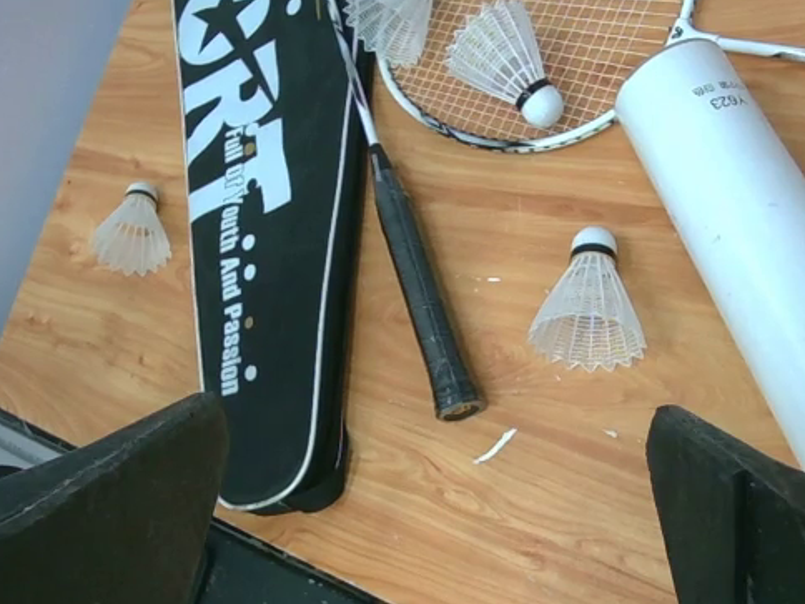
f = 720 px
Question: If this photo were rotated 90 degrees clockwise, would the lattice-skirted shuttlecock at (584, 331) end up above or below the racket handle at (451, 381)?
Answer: Below.

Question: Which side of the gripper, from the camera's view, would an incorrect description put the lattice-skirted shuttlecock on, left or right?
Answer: Left.

